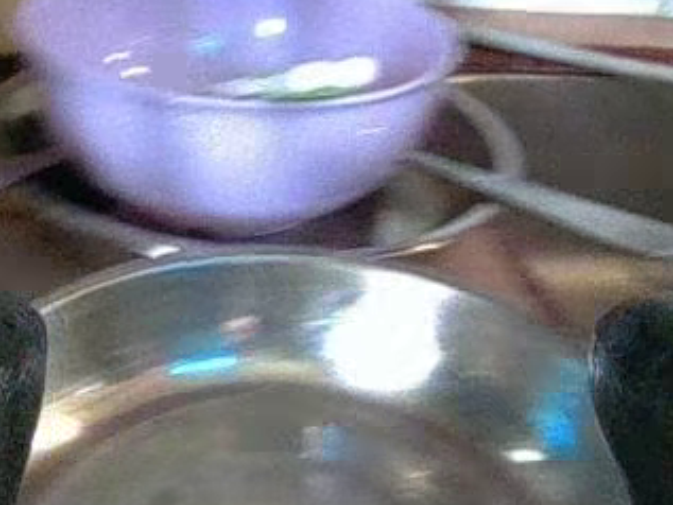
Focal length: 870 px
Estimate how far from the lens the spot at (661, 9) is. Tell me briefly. 0.602 meters, roughly.
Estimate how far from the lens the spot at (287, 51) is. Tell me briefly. 0.336 meters, roughly.
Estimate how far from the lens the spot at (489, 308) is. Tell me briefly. 0.217 meters, roughly.
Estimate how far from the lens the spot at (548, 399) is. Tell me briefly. 0.210 meters, roughly.
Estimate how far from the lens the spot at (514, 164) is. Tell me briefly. 0.301 meters, roughly.
